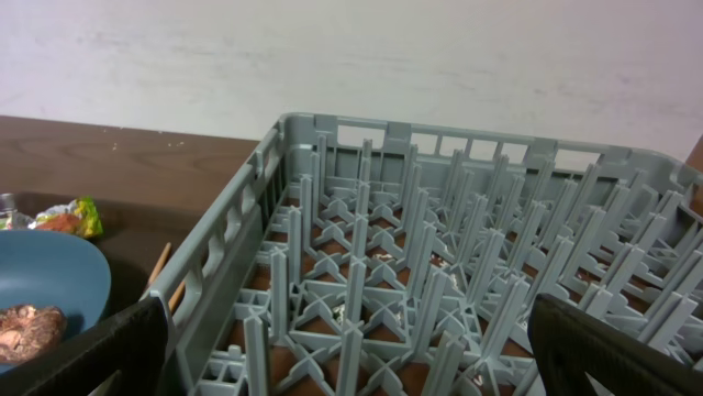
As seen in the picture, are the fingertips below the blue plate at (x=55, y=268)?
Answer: yes
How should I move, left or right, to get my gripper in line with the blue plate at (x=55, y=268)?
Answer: left
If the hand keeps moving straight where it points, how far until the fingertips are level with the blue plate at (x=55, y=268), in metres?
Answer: 0.163
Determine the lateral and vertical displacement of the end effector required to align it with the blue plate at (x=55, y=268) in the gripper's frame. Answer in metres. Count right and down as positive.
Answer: -0.239, 0.102
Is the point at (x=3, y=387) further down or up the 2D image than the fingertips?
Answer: down
